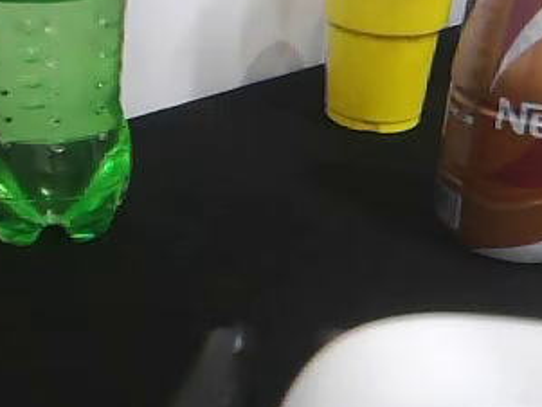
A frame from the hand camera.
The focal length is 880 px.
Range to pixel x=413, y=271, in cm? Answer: roughly 32.8 centimetres
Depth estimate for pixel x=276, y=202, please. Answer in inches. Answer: roughly 14.5 inches
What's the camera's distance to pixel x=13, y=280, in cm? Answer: roughly 30.8 centimetres
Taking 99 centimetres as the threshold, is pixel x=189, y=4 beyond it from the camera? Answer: no
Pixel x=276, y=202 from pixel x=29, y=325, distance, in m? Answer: roughly 0.121 metres
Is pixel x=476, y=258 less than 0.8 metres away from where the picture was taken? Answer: yes
